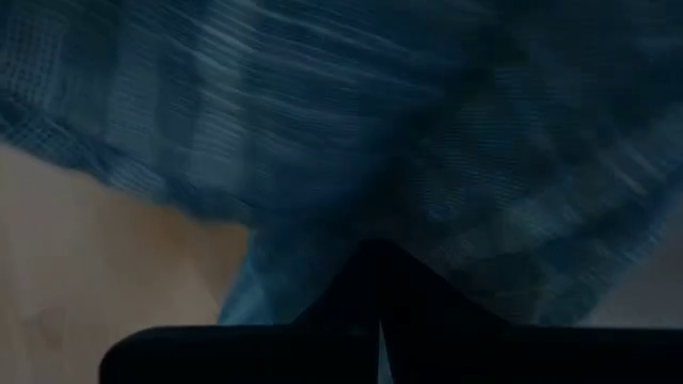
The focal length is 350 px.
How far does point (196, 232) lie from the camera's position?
211 millimetres

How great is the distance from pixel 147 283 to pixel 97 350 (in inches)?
1.48

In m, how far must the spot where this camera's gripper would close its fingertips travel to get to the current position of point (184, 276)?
0.14

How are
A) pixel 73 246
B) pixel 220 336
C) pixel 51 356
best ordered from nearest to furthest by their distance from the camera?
pixel 220 336
pixel 51 356
pixel 73 246

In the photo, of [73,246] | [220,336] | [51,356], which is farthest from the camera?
[73,246]

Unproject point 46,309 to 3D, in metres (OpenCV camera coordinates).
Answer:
(-0.161, 0.062, 0.184)

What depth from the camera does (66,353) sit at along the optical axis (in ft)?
0.56

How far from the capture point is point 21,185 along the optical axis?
235mm

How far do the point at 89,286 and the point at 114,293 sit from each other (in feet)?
0.06

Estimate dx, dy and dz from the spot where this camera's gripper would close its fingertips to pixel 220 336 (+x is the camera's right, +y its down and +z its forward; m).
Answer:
(-0.024, -0.004, -0.074)

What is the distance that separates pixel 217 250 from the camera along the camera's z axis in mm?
203

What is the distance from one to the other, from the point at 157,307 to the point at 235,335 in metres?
0.18

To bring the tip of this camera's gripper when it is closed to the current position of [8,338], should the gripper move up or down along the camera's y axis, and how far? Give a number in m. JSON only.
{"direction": "down", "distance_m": 0.055}

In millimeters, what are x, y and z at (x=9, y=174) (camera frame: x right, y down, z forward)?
(-237, -14, 240)

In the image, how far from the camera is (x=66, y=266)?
19.9 centimetres

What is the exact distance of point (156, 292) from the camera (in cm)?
18.8

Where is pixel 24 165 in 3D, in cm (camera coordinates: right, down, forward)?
(-23.1, -2.0, 24.5)

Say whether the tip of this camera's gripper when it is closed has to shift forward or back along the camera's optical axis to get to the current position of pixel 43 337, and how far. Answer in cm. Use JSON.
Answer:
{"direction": "forward", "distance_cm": 6.6}

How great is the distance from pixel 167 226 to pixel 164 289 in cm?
4.2

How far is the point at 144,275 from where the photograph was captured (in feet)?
0.64

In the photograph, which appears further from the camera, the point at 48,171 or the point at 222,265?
the point at 48,171

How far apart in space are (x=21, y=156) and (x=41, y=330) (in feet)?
0.48

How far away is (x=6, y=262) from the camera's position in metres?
0.20

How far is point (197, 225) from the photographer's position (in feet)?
0.70

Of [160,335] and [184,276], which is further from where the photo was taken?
[184,276]

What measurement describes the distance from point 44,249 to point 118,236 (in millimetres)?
43

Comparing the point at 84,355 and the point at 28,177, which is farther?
the point at 28,177
